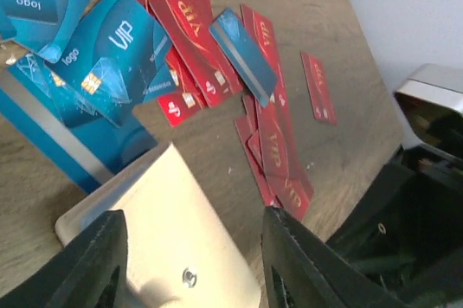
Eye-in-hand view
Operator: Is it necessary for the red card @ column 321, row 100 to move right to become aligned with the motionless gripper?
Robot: no
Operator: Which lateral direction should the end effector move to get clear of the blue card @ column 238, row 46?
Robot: left
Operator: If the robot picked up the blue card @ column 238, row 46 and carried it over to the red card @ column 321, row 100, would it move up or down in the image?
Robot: down
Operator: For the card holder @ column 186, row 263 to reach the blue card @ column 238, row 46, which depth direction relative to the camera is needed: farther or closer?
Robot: farther
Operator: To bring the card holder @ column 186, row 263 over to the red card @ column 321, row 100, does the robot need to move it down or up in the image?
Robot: up
